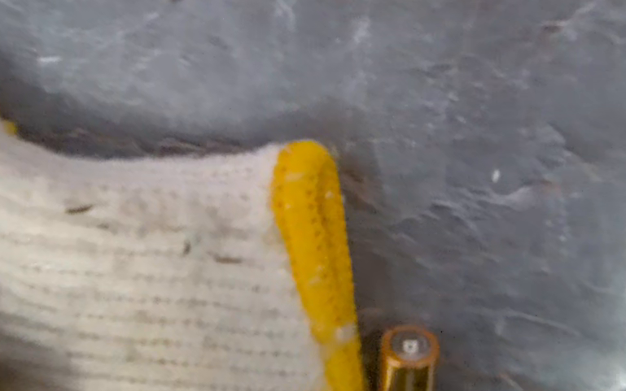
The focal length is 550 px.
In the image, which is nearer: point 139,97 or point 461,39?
point 461,39

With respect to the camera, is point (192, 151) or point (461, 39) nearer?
point (461, 39)

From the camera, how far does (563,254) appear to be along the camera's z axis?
0.282 feet

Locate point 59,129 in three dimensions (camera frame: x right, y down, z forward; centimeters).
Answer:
(-4.3, -1.2, 10.7)

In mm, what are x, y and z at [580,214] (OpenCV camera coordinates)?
(43, 3, 83)

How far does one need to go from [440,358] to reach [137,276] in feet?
0.176

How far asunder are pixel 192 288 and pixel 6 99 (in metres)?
0.048

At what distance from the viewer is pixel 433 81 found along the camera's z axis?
0.082m

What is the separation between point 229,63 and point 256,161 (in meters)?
0.018

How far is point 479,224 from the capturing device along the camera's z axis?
8.9 centimetres

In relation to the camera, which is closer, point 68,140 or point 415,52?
point 415,52

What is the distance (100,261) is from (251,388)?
0.103ft

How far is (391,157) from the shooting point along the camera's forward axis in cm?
8.9

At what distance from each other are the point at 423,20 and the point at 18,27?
0.069 m

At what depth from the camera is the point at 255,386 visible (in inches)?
3.85

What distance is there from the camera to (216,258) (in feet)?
0.295

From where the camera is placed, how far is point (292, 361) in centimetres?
9.3

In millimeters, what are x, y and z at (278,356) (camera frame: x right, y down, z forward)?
(-4, 24, 94)

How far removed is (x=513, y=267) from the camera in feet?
0.294

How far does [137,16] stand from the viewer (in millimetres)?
94

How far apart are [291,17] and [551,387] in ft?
0.247
